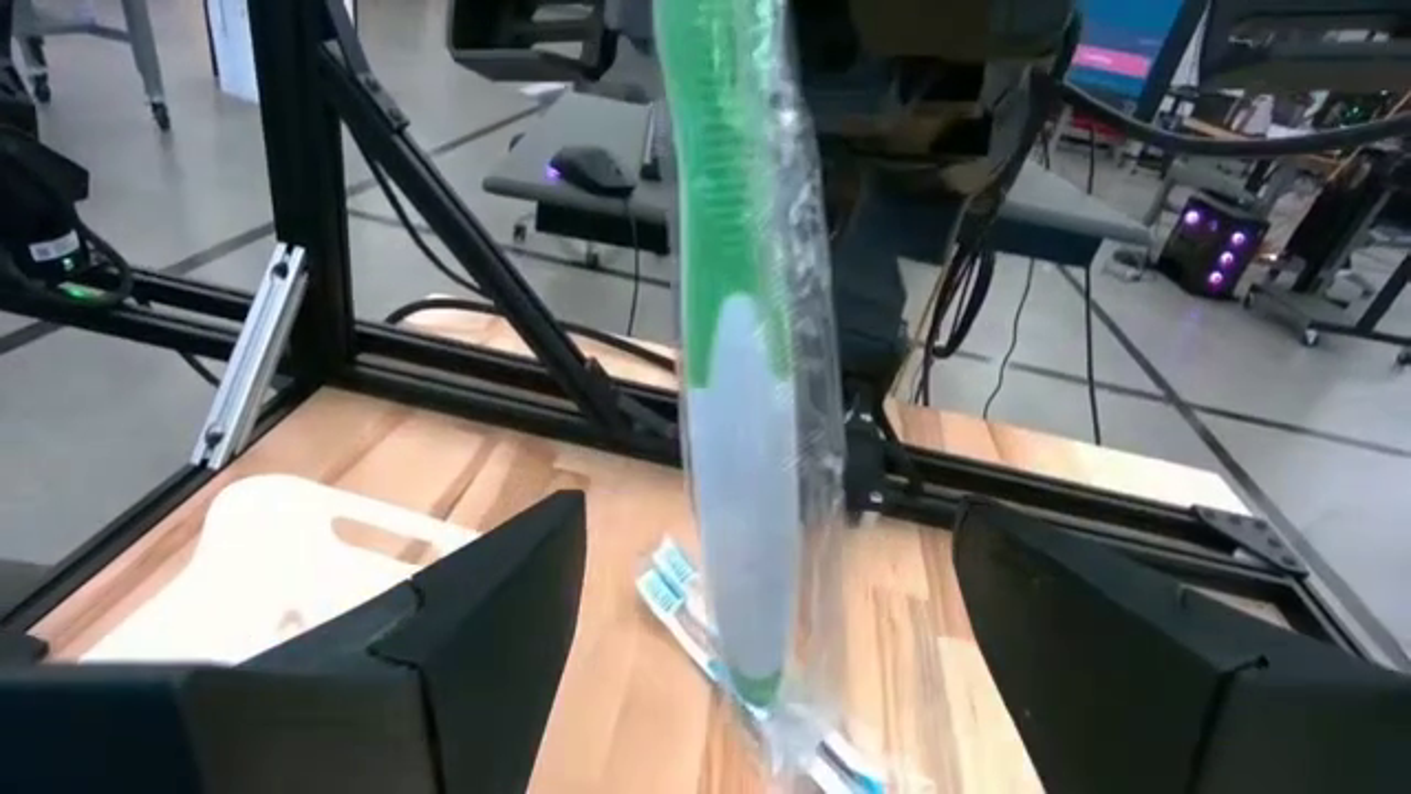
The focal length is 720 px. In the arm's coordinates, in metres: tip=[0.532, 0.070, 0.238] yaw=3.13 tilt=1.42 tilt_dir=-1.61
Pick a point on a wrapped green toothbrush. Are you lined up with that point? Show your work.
Wrapped green toothbrush: at (739, 376)
Going straight down, the gripper lands at: (773, 521)
Offset right in the image ≈ -0.011 m
Offset up in the image ≈ -0.007 m, after correcting for the viewing angle (in raw pixels, the point is above the landing spot)
Image right, in the arm's axes = (cos(yaw), sin(yaw)) = (cos(3.13), sin(3.13)) = (-1.000, 0.012)
Image up, in the arm's axes = (-sin(yaw), cos(yaw)) = (-0.012, -1.000)
Move = offset right × image right + offset up × image up = -0.011 × (-1.000, 0.012) + (-0.007) × (-0.012, -1.000) = (0.011, 0.007) m
New position = tip + move = (0.532, 0.070) + (0.011, 0.007) = (0.543, 0.077) m
Distance to move = √(0.011² + 0.007²) = 0.013 m
Lined up (within 0.02 m)? 0.013 < 0.02, so yes
